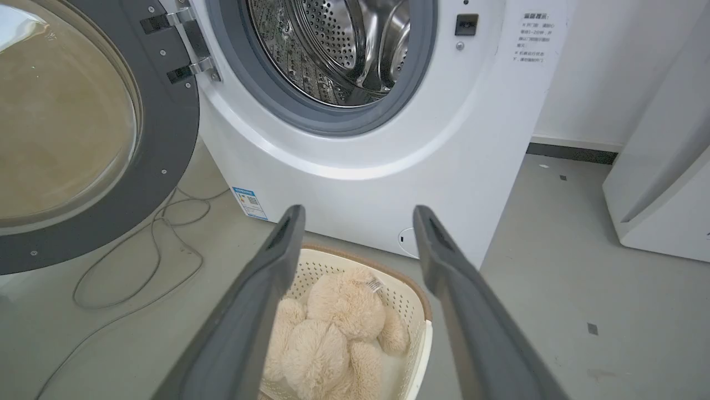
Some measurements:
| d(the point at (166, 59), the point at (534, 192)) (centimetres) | 89.0 |
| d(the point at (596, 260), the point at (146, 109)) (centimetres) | 91.9 |
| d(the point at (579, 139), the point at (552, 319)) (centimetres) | 56.1 |
